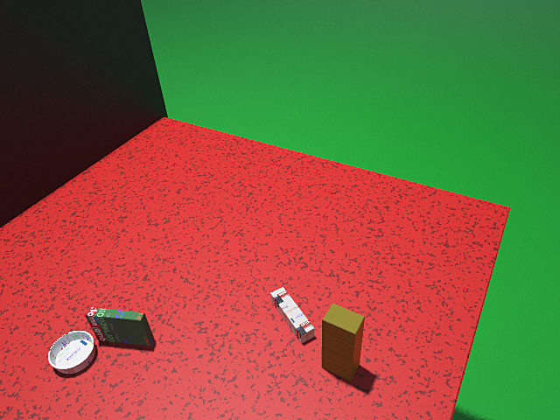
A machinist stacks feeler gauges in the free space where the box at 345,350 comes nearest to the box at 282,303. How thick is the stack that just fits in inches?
1.1

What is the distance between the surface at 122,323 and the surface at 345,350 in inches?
10.2

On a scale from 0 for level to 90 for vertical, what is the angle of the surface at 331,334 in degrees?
90

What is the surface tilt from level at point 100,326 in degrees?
90

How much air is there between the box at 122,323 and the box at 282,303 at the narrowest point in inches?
6.1

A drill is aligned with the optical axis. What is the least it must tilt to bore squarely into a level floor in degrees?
50

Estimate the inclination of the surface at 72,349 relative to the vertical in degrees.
90

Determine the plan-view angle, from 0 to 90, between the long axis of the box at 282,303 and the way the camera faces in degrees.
27

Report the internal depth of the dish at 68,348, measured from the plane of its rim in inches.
0.5

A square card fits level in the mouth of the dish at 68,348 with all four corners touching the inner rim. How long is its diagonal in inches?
1.9

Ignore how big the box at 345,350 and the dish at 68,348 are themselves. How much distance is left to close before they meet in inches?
10.7

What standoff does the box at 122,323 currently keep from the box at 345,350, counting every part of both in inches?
8.2

